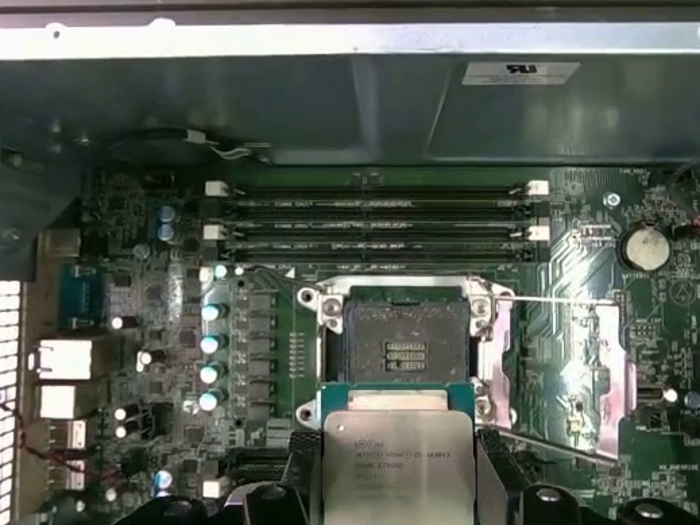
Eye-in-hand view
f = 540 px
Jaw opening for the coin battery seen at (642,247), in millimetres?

23mm.

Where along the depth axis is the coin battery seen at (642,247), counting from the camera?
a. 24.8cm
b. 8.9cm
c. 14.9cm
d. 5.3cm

a. 24.8cm

